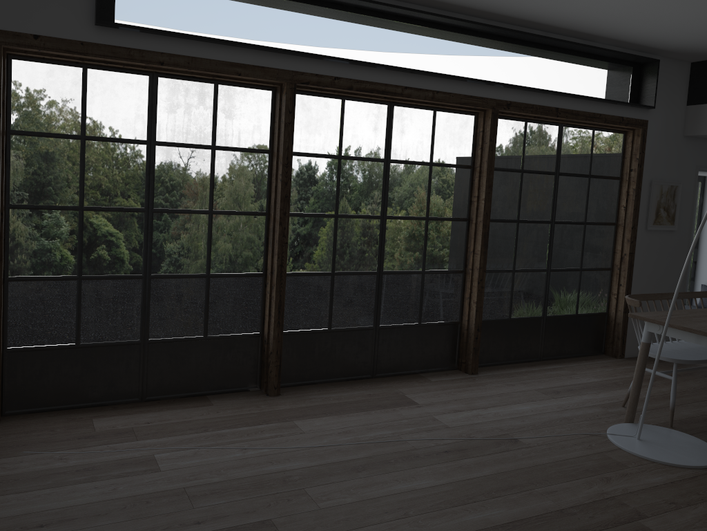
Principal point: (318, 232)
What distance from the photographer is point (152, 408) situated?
395 cm

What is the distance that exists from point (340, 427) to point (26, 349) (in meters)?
1.98

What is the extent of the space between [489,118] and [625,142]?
176 cm

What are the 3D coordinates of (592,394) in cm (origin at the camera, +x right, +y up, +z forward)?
(212, -125, 471)

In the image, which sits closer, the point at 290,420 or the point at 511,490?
the point at 511,490

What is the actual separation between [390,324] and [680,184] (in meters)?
3.35

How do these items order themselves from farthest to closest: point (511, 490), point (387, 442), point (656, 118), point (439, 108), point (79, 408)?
point (656, 118)
point (439, 108)
point (79, 408)
point (387, 442)
point (511, 490)

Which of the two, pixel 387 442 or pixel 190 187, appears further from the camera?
pixel 190 187

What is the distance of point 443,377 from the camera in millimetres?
4939

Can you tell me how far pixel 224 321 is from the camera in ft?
13.9

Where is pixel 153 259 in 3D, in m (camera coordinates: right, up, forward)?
(-1.07, -0.18, 3.98)

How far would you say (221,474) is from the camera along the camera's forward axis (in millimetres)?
3116

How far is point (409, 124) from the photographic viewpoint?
4.72 meters

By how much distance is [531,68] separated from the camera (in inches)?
203

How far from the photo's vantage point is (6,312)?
3.64 m

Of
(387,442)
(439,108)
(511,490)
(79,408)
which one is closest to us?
(511,490)

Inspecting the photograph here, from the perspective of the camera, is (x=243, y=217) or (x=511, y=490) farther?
(x=243, y=217)

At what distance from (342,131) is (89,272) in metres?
2.00

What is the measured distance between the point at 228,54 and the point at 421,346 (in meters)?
2.73

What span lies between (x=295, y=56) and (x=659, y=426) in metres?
3.50

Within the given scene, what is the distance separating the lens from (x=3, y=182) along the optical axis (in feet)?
11.5

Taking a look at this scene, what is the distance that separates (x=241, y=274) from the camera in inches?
167

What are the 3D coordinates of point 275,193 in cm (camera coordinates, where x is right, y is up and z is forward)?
(-30, 27, 423)
